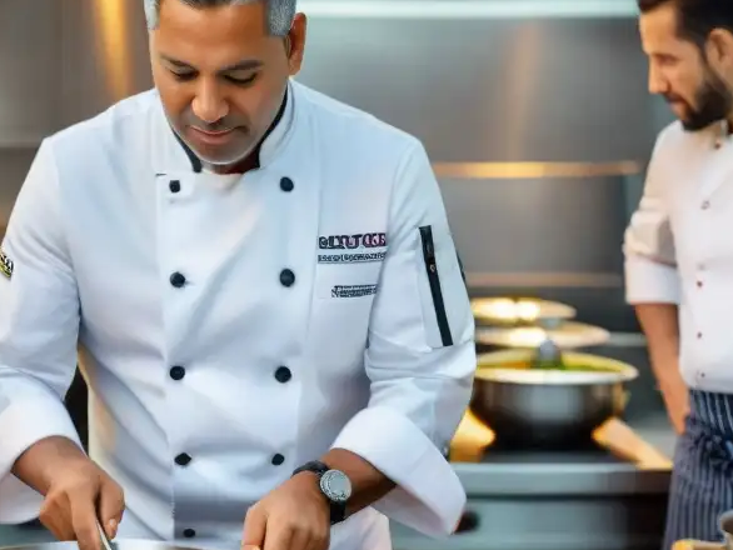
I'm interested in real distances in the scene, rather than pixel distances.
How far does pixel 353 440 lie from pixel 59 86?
2.08 meters

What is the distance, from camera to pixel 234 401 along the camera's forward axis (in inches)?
95.4

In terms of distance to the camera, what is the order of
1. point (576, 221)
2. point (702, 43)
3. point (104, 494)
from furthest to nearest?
point (576, 221) → point (702, 43) → point (104, 494)

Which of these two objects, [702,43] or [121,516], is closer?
[121,516]

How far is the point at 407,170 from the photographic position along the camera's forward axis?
2.50m

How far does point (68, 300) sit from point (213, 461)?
31 centimetres

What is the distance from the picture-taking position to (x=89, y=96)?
13.3ft

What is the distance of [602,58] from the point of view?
4.51m

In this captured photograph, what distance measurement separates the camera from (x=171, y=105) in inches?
84.2

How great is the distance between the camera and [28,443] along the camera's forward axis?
227 centimetres

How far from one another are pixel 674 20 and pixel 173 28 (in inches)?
64.9

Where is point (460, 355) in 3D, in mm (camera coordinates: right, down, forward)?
(136, 116, 2474)

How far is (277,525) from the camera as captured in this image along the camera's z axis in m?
2.08

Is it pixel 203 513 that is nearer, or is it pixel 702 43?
pixel 203 513

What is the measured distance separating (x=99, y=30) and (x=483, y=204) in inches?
43.9

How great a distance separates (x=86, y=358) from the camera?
2559 mm

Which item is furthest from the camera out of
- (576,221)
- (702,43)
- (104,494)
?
(576,221)

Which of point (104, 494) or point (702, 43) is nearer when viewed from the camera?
point (104, 494)

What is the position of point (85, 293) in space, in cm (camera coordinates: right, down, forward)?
(-40, 3, 246)

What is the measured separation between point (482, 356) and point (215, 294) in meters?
1.91

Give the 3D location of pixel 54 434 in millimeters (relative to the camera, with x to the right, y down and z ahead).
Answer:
(-417, 213, 2284)

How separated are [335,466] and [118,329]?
421mm

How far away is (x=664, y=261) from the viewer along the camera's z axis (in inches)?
154
